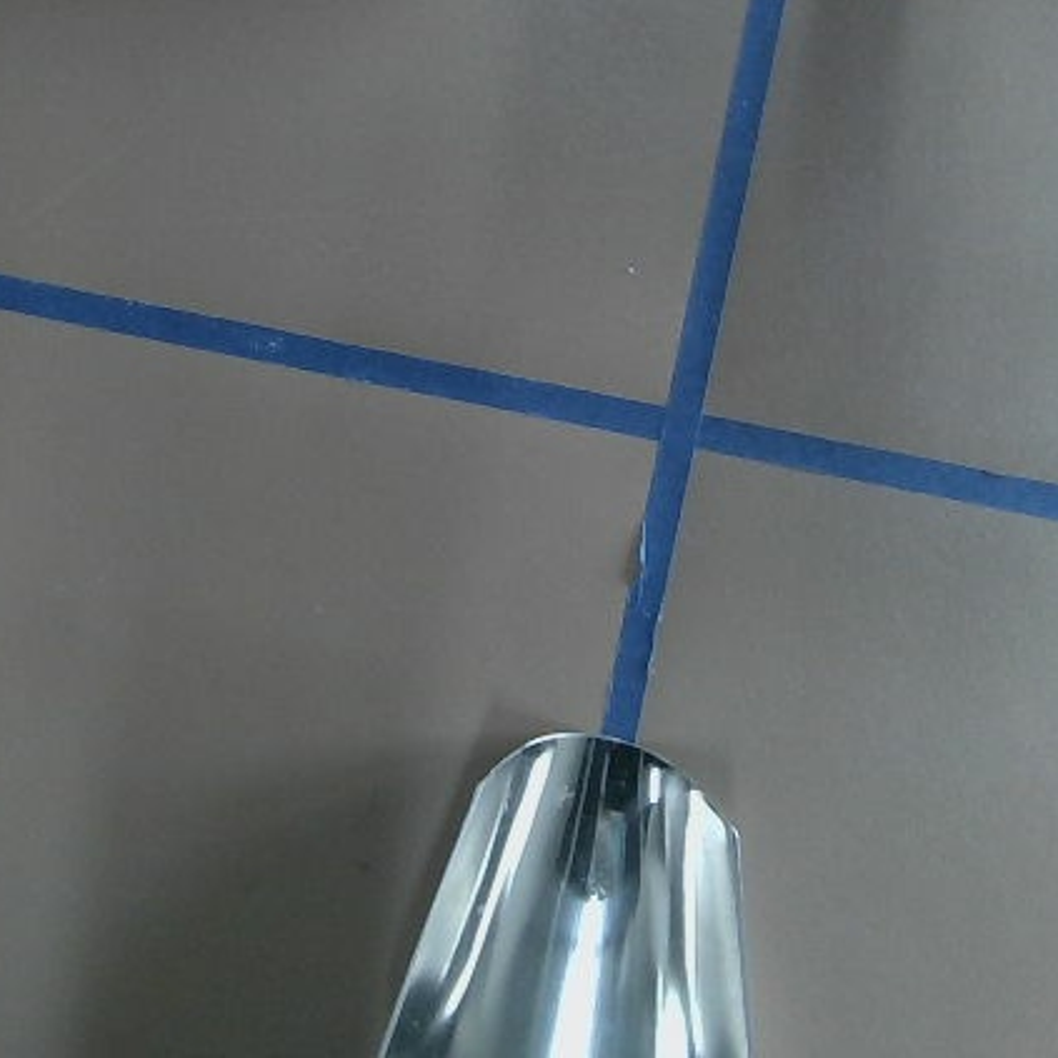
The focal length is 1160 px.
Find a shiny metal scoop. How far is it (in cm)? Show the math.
Position in the image: (581, 931)
Endpoints: (436, 896), (739, 896)
Apparent size = 739 - 436 = 303 px
Actual size ≈ 8.2 cm
Depth = focal length · actual size / apparent size = 1160 · 8.2 / 303 = 31.4 cm
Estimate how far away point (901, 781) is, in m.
0.323
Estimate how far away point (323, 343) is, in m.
0.332
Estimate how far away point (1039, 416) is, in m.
0.327
